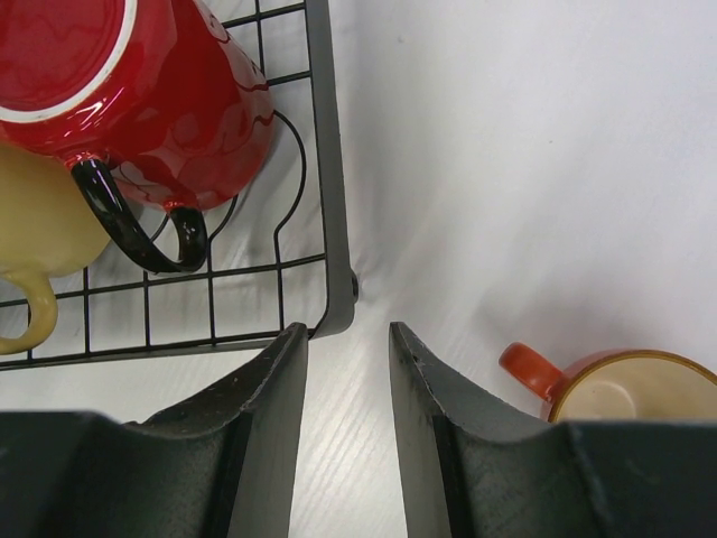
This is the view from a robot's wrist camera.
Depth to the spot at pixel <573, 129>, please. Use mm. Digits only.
207
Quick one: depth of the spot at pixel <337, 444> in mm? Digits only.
218
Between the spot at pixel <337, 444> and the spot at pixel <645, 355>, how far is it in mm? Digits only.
141
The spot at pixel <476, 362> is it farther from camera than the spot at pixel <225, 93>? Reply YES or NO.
YES.
